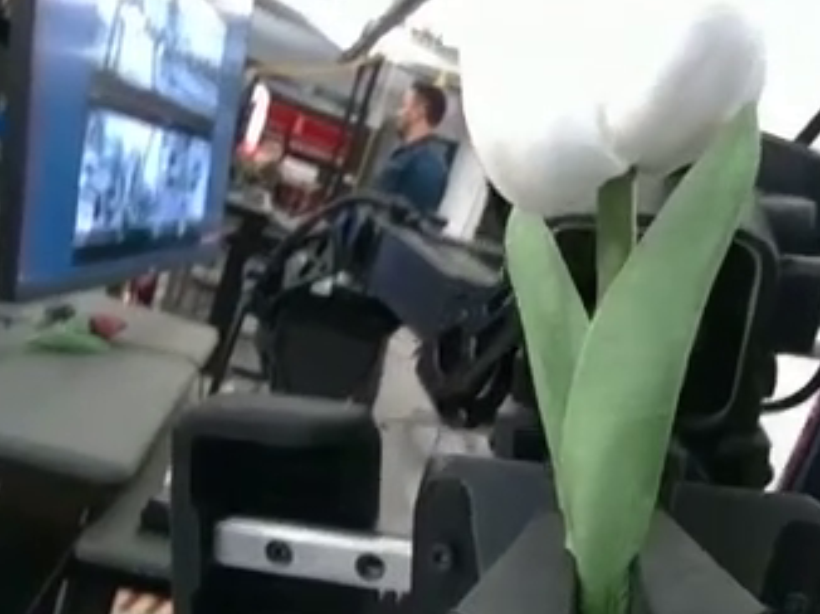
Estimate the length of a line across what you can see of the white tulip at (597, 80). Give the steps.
Physical span ≈ 3.5 cm
Edge pixels: (464, 80), (763, 80)
Span in the image = 763 - 464 = 299 px
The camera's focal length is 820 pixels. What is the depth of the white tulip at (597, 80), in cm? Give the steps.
Distance from the camera = focal length × physical span / span in the image = 820 × 3.5 / 299 = 9.6 cm
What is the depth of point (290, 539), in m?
0.173
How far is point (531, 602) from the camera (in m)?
0.077
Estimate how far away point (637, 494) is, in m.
0.093
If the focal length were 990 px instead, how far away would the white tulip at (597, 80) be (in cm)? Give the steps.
Distance from the camera = focal length × physical span / span in the image = 990 × 3.5 / 299 = 11.6 cm
